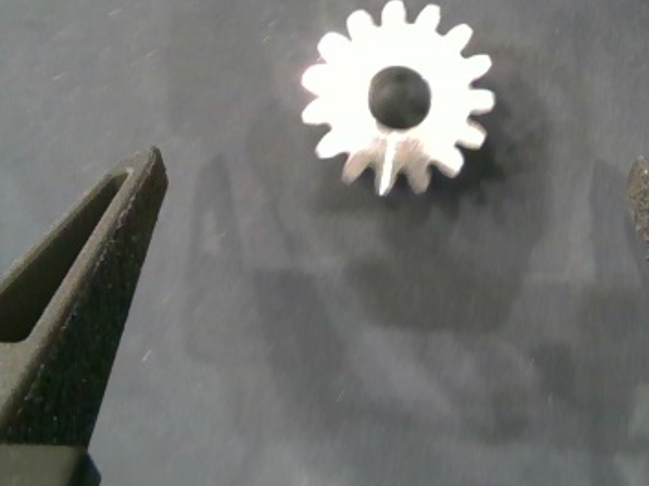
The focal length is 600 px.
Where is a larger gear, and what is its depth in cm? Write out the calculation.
Location: (396, 52)
Opposite edges: (316, 97), (494, 97)
Span in pixels = 494 - 316 = 178 px
Physical span ~ 4.0 cm
Depth = focal length * physical span / span in pixels = 600 * 4.0 / 178 = 13.5 cm
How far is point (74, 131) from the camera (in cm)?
16.7
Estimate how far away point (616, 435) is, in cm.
16.4
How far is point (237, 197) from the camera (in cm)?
16.6
